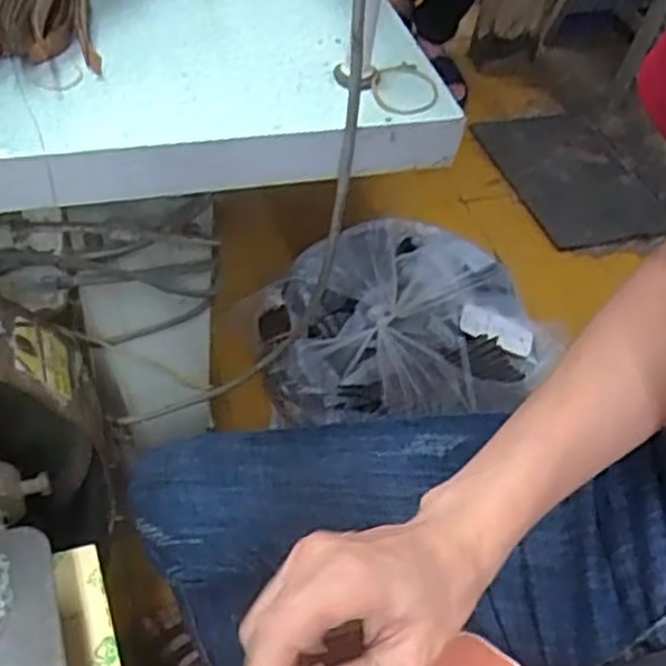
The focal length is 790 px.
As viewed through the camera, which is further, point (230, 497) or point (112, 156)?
point (230, 497)

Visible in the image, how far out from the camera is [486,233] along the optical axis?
5.392ft

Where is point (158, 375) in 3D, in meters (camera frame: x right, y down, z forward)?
(-0.175, 0.043, 0.776)

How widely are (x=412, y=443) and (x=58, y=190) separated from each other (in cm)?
28.9

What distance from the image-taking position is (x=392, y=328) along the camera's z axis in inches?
42.26

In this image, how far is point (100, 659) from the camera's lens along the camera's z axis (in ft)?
1.625

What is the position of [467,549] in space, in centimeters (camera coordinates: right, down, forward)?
(5.9, 9.7, 35.9)

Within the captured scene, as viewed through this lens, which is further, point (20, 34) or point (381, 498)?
point (381, 498)

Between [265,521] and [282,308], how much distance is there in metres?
0.646

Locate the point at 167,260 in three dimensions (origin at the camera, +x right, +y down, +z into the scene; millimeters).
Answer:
(-140, -60, 657)

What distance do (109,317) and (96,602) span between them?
268 millimetres

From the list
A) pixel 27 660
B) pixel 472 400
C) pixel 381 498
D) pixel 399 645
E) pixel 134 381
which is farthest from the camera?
pixel 472 400

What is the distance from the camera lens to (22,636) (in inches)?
16.68

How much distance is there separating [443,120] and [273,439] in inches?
10.39

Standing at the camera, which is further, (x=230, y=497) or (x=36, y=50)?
(x=230, y=497)

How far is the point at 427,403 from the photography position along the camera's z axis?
3.240ft

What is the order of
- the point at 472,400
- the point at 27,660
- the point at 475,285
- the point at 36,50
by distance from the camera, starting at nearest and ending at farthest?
the point at 27,660, the point at 36,50, the point at 472,400, the point at 475,285

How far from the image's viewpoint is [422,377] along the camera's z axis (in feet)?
3.346

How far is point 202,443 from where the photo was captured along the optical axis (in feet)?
2.079

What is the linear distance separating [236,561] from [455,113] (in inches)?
14.13

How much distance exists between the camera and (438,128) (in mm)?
502

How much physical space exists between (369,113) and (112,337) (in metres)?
0.346

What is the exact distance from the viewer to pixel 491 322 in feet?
3.641
